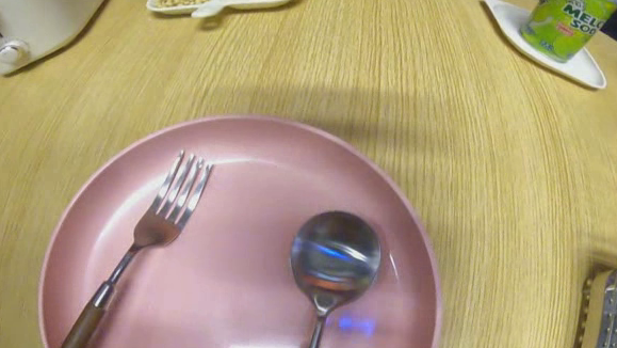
- camera range to the spoon seen at <324, 294>: 15.1 centimeters.
- point <546, 226> distance from viewpoint: 19.2 centimeters.
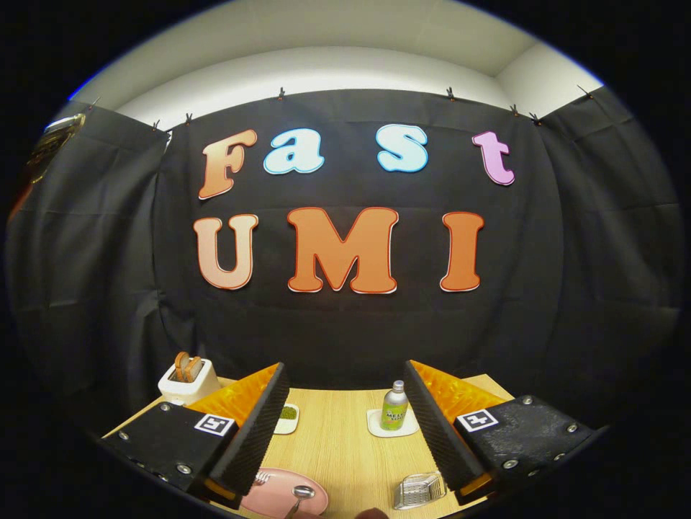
- camera range to the white toaster seen at <188, 380>: 43.0 centimeters.
- point <494, 270> distance from viewpoint: 73.2 centimeters.
